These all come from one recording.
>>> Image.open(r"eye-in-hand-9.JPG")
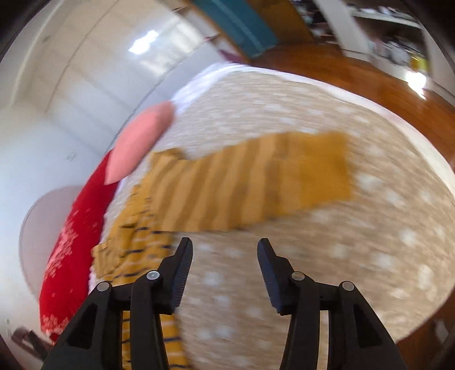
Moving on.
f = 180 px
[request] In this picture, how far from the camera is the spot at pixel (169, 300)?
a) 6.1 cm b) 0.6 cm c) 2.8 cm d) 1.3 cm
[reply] a)
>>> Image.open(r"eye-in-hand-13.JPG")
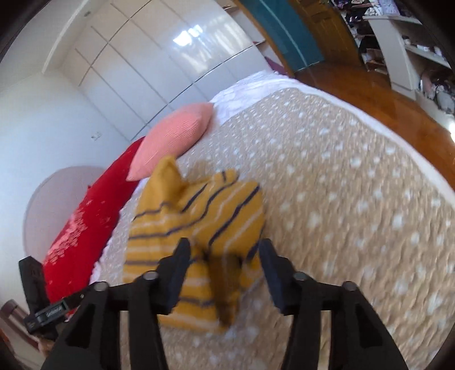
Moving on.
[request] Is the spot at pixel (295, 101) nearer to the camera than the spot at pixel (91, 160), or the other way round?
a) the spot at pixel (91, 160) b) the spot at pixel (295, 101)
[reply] b)
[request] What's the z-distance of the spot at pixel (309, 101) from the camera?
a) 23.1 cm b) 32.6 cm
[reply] b)
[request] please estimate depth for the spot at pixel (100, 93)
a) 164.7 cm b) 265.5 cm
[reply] a)
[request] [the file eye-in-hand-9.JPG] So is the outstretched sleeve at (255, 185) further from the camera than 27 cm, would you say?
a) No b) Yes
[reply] a)
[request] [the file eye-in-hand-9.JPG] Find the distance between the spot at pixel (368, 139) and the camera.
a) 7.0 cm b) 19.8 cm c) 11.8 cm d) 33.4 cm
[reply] c)
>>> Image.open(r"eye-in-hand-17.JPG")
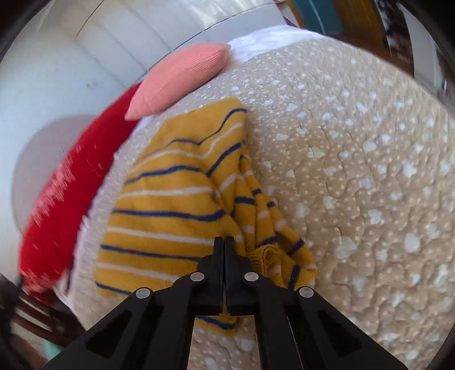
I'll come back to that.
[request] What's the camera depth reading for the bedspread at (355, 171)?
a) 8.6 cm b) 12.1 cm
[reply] b)
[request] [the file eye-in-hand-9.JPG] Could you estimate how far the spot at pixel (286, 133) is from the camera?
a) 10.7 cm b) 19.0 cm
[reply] b)
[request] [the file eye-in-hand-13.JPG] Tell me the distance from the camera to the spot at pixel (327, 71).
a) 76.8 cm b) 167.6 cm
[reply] b)
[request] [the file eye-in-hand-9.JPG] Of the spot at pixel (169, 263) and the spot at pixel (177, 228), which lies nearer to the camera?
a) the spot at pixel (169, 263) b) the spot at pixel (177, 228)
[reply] a)
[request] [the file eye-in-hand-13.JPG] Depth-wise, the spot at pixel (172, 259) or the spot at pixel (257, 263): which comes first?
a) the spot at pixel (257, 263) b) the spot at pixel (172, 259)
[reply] b)
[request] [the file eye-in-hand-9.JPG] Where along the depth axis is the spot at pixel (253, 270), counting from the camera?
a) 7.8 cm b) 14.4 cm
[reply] b)
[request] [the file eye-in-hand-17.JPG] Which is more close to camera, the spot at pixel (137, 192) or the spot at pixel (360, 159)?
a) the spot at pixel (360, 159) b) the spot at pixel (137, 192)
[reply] a)
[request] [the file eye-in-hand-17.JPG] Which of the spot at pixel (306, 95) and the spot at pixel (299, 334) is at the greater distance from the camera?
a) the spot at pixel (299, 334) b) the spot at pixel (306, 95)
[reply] b)
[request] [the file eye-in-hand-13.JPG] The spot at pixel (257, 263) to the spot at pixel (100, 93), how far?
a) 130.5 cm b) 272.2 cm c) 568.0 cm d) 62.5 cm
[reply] b)
